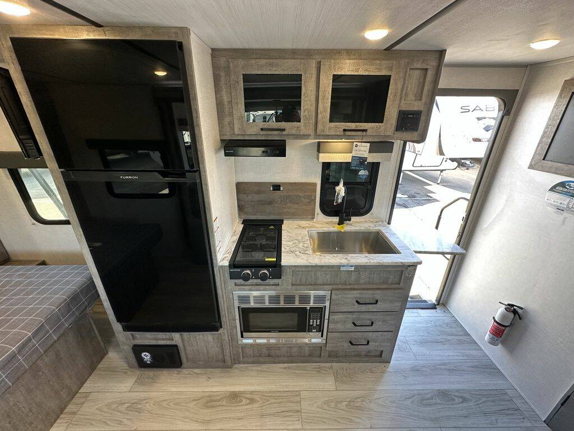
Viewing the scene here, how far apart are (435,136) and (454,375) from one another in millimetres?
2998

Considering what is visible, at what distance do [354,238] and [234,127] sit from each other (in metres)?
1.45

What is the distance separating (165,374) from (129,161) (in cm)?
176

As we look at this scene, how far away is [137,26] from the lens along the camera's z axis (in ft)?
3.52

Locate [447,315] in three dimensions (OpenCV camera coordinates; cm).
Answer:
(178, 111, 248)

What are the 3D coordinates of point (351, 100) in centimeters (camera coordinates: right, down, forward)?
(44, -79, 152)

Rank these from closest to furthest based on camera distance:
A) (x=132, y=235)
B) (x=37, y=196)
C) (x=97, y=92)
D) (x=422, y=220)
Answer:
(x=97, y=92), (x=132, y=235), (x=37, y=196), (x=422, y=220)

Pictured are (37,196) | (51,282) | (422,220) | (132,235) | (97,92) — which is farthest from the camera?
(422,220)

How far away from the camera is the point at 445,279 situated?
8.20 ft

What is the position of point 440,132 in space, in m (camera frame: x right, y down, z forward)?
(2.26, -1.22, 3.29)

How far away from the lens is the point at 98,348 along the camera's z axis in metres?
1.93

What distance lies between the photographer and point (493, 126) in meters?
1.94

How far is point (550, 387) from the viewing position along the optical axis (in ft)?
5.09

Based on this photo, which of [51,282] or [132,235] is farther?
[51,282]

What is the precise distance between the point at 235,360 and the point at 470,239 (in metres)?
2.52

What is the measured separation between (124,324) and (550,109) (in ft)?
11.3

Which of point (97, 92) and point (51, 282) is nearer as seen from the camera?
point (97, 92)

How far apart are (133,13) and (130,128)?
18.8 inches

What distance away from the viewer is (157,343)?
1776 mm

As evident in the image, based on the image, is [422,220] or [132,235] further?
[422,220]

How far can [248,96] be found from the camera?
1498 millimetres

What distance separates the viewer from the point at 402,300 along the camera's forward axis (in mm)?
1712

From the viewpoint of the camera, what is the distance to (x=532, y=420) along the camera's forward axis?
1593 mm
